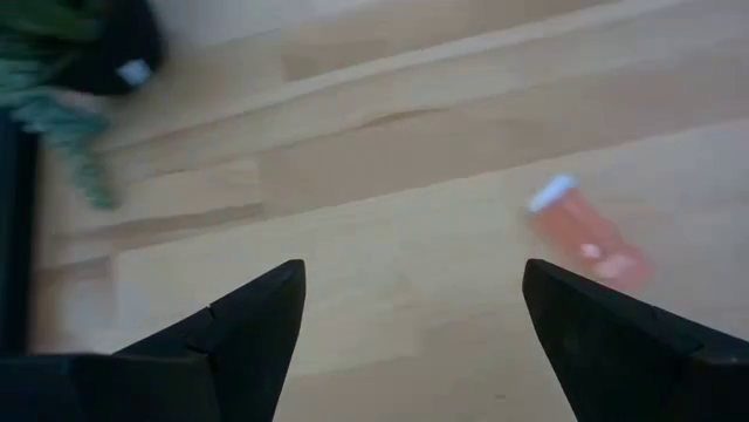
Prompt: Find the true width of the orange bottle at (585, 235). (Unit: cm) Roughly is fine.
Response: It's about 3 cm across.

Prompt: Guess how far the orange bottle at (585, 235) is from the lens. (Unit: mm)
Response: About 210 mm.

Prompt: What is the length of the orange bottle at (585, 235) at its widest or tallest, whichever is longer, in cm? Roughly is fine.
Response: I'd say 7 cm.

